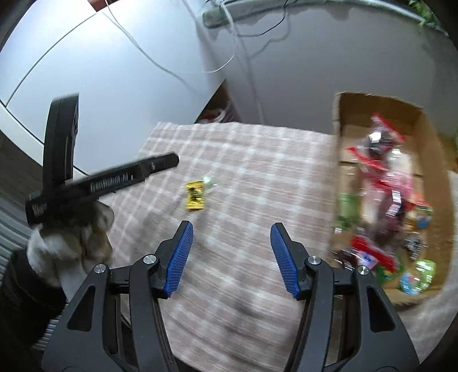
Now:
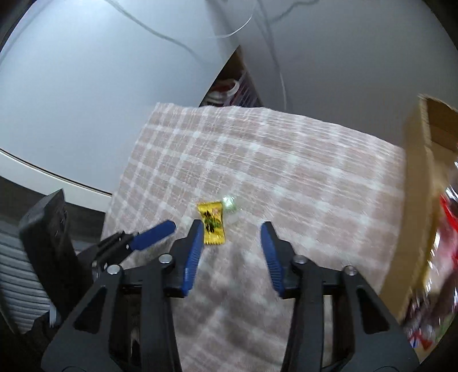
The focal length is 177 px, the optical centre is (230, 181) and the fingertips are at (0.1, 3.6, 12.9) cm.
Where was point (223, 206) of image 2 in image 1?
[203, 183]
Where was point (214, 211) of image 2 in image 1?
[197, 186]
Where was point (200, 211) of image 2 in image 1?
[187, 188]
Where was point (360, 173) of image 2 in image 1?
[298, 154]
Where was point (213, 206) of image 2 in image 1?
[197, 184]
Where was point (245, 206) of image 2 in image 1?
[218, 182]
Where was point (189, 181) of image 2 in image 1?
[181, 172]
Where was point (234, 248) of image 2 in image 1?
[210, 211]
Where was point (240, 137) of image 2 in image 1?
[217, 141]
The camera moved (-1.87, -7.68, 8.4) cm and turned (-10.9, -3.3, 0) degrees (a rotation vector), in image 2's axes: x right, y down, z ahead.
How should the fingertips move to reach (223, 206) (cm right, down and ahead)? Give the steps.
Same point in image 1: (203, 183)
Lens distortion: small
Corrected for the turn = (203, 183) rotated by (10.9, 3.3, 0) degrees = (213, 149)
Parallax in y = 149 - 206 = -57 px
Pixels from centre = 149 - 181 = -32 px
Depth = (focal length * move down - pixels from centre * move ahead) / parallax = (177 * (-7.68) - (-32) * 8.4) / (-57) = (-1359.36 - (-268.8)) / (-57) = -1090.56 / (-57) = 19.1 cm
Right of the camera = (x - centre x) * depth / focal length = (223 - 230) * 19.1 / 177 = -0.8 cm
Down from the camera = (y - centre y) * depth / focal length = (206 - 181) * 19.1 / 177 = 2.7 cm
Offset = (right, down, depth) - fingertips = (-0.8, 2.7, 19.1) - (0.1, 3.6, 12.9) = (-0.9, -0.9, 6.2) cm
If I closed now, would that point be between the fingertips? no
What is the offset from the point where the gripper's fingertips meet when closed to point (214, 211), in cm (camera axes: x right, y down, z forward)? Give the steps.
Same point in image 1: (197, 186)
Lens distortion: small
Corrected for the turn = (197, 186) rotated by (10.9, 3.3, 0) degrees = (207, 152)
Parallax in y = 152 - 211 = -59 px
Pixels from centre = 152 - 181 = -29 px
Depth = (focal length * move down - pixels from centre * move ahead) / parallax = (177 * (-7.68) - (-29) * 8.4) / (-59) = (-1359.36 - (-243.6)) / (-59) = -1115.76 / (-59) = 18.9 cm
Right of the camera = (x - centre x) * depth / focal length = (214 - 230) * 18.9 / 177 = -1.7 cm
Down from the camera = (y - centre y) * depth / focal length = (211 - 181) * 18.9 / 177 = 3.2 cm
Offset = (right, down, depth) - fingertips = (-1.7, 3.2, 18.9) - (0.1, 3.6, 12.9) = (-1.8, -0.4, 6.0) cm
If I closed now, would that point be between the fingertips? no
